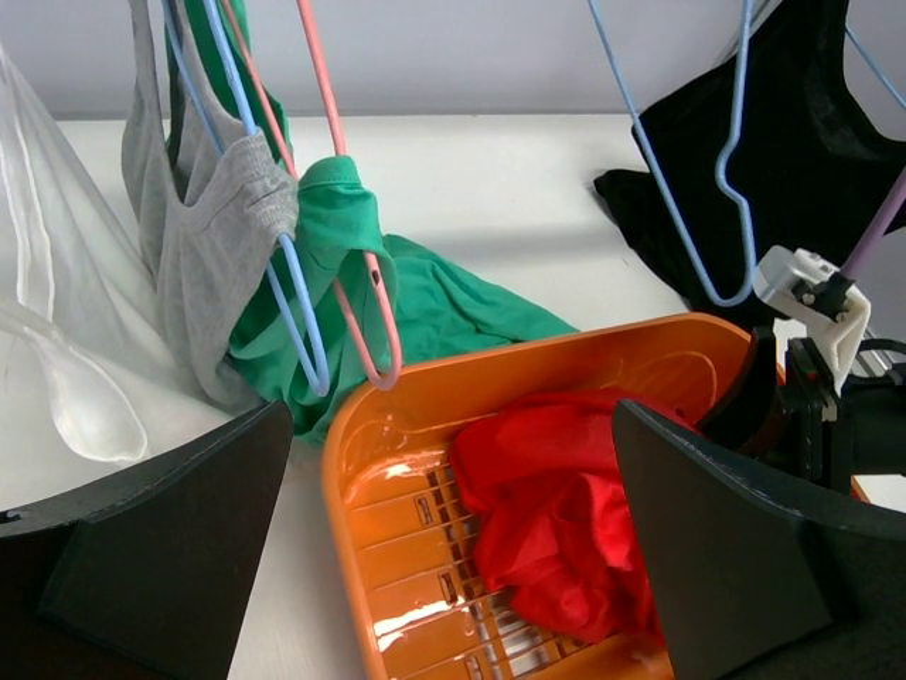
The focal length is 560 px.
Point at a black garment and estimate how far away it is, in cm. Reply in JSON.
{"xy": [813, 166], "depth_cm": 55.4}
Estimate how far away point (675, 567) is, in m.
0.110
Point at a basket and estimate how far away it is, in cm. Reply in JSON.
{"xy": [429, 622], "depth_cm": 43.1}
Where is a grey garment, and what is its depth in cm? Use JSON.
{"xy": [208, 230], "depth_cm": 25.7}
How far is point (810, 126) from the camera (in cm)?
55.1
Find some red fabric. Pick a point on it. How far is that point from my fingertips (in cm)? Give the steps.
Where the fingertips would meet: pixel (450, 412), depth ≈ 14.9 cm
Red fabric: pixel (535, 471), depth ≈ 41.7 cm
Ahead = object depth - fingertip depth = 41.7 - 14.9 = 26.8 cm
Right of the fingertips ≈ 6.1 cm
Down from the fingertips ≈ 7.5 cm
Distance = √(ahead² + right² + down²) = √(26.8² + 6.1² + 7.5²) = 28.5 cm
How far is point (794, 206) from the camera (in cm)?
57.5
